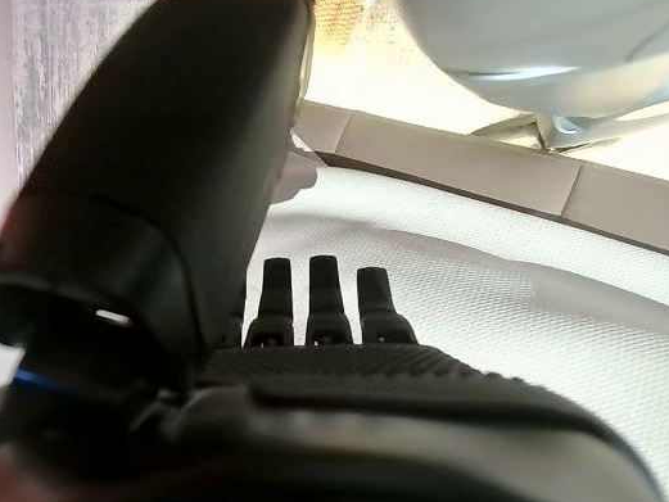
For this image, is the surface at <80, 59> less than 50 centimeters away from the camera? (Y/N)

N

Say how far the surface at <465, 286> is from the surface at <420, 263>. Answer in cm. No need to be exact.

4

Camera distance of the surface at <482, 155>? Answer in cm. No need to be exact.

45

